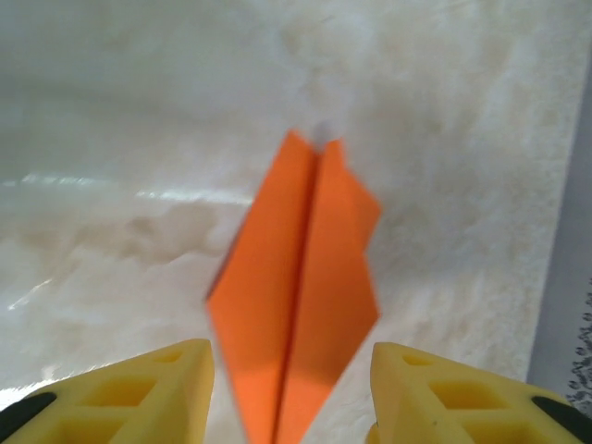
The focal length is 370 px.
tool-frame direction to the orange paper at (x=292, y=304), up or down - Down.
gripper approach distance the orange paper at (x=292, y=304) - 0.100 m.
